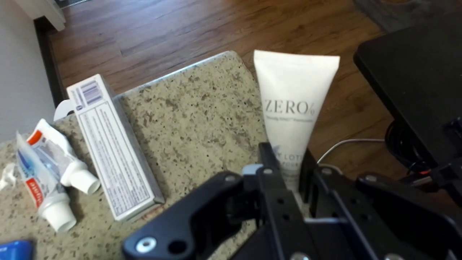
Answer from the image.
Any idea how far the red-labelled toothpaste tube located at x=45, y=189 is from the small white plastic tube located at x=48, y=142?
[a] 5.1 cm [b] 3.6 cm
[a] 5.1 cm

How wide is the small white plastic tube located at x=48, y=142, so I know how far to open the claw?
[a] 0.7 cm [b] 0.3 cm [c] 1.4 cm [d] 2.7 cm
[d] 2.7 cm

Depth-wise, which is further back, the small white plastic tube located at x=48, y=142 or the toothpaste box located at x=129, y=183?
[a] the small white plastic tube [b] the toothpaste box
[a] the small white plastic tube

